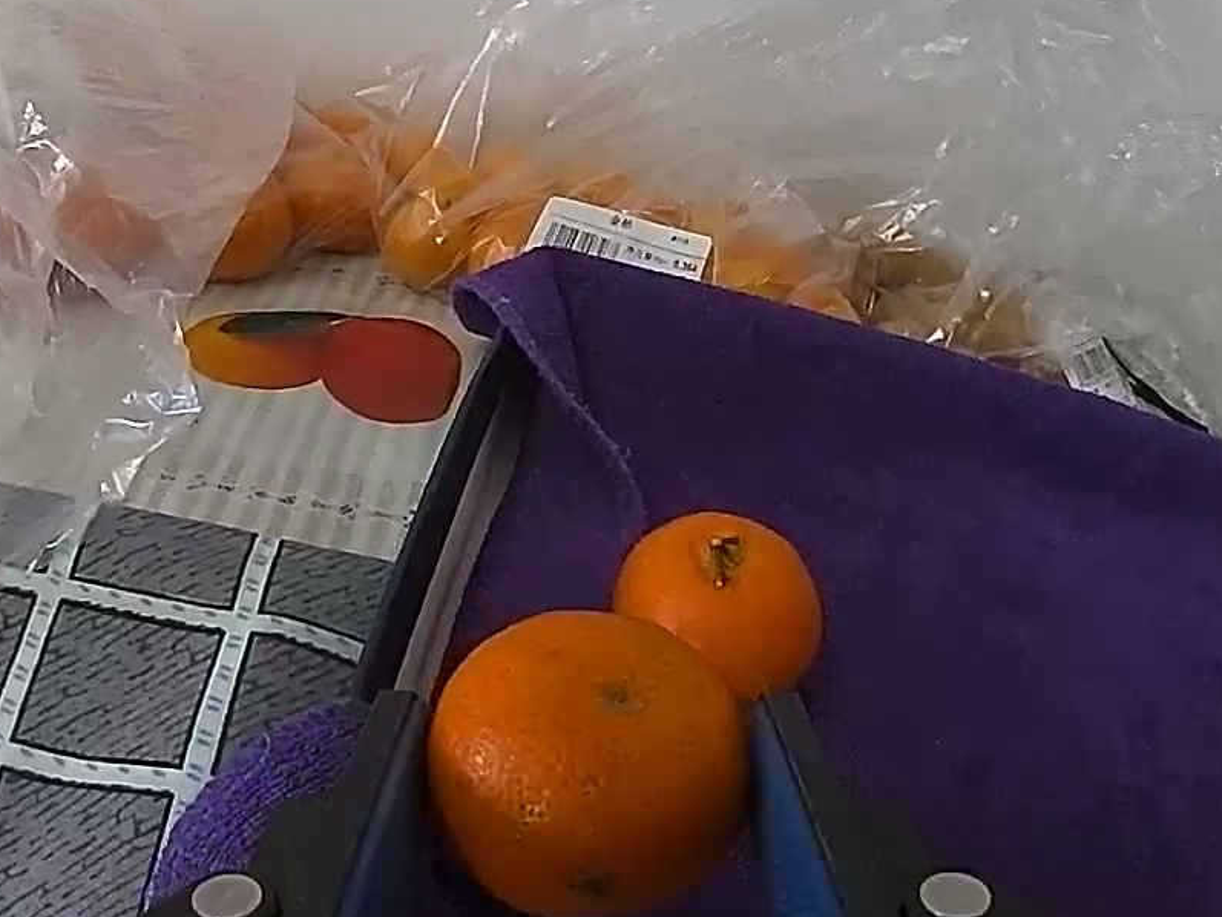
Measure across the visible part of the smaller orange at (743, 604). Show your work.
Actual size: about 4.1 cm
Endpoints: (642, 533), (816, 656)
Size in the image = sqrt((816 - 642)^2 + (656 - 533)^2) = 213 px
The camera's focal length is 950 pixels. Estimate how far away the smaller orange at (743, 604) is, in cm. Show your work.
Distance from the camera = focal length * actual size / size in the image = 950 * 4.1 / 213 = 18.3 cm
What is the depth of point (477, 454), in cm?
20.4
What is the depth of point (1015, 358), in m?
0.289
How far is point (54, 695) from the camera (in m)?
0.157
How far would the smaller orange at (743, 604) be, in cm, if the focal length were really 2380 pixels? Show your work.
Distance from the camera = focal length * actual size / size in the image = 2380 * 4.1 / 213 = 45.8 cm
